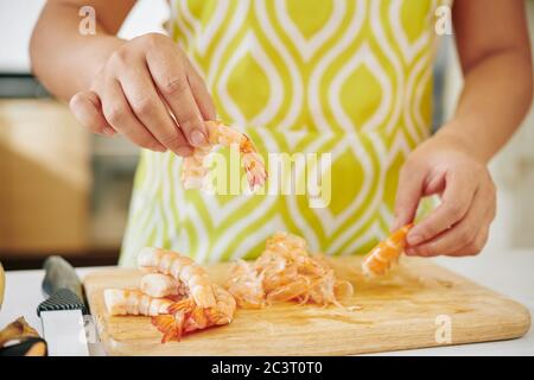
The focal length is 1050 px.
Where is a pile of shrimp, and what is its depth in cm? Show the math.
Pixel: (173, 296)
Endpoints: (105, 290), (235, 308)
Span in the image = √((235 − 105)² + (308 − 290)²) = 131 px
Actual span ≈ 10.7 cm
Depth = focal length × actual span / span in the image = 1050 × 10.7 / 131 = 85.8 cm
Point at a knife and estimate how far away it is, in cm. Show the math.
Pixel: (63, 310)
Endpoints: (56, 257), (68, 355)
Span in the image = √((68 − 56)² + (355 − 257)²) = 99 px
Actual span ≈ 8.0 cm
Depth = focal length × actual span / span in the image = 1050 × 8.0 / 99 = 84.8 cm
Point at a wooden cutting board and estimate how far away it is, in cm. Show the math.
Pixel: (330, 328)
Endpoints: (99, 328), (526, 310)
Span in the image = √((526 − 99)² + (328 − 310)²) = 427 px
Actual span ≈ 35.0 cm
Depth = focal length × actual span / span in the image = 1050 × 35.0 / 427 = 86.1 cm
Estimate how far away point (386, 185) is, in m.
1.102
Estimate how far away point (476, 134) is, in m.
1.057
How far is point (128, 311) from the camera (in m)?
0.855
